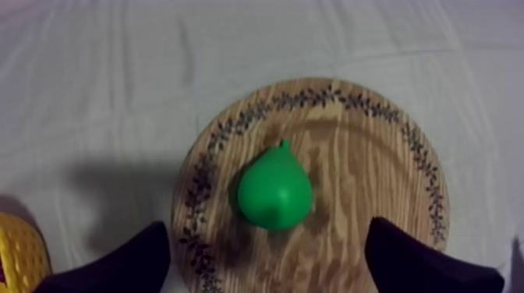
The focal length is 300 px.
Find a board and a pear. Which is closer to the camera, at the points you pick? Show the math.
Board: pixel (366, 156), depth: about 34.6 cm
Pear: pixel (274, 189), depth: about 29.0 cm
Compare the depths: 29.0 < 34.6
Answer: pear
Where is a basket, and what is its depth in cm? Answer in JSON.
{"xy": [19, 253], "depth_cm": 19.8}
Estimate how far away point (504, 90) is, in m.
0.401
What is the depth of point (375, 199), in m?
0.335
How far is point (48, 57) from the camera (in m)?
0.338
